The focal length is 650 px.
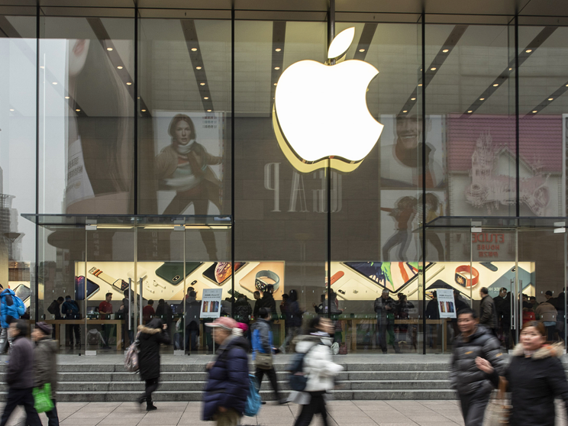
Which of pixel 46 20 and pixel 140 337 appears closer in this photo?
pixel 140 337

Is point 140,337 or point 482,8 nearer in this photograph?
point 140,337

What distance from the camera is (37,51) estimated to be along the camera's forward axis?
15722 mm

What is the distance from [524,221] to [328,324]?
9619mm

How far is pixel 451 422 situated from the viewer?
901cm

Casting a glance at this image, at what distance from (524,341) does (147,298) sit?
37.3ft

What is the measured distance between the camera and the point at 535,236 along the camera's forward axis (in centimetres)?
1573

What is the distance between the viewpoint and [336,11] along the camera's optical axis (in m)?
15.9

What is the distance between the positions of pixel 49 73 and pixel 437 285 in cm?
1074

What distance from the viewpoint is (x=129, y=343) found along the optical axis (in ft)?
47.6

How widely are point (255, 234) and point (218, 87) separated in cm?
378

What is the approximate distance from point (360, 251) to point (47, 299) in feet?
25.0

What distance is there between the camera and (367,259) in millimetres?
16366

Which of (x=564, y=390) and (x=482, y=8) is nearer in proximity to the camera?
(x=564, y=390)

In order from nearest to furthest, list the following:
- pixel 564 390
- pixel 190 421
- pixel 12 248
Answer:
pixel 564 390
pixel 190 421
pixel 12 248

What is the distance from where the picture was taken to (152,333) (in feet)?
31.3

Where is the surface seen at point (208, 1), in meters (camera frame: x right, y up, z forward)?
(-1.81, 5.02, 15.42)

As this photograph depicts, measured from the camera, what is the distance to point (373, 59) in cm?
1645

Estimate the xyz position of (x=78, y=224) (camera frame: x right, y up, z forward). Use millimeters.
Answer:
(-4793, -276, 14991)

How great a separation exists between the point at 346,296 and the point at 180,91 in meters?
6.59

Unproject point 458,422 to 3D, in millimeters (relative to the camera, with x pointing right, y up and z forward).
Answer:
(2436, -2928, 9010)

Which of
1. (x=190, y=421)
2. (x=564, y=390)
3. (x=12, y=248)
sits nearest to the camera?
(x=564, y=390)

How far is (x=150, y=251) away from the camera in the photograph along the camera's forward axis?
49.9ft
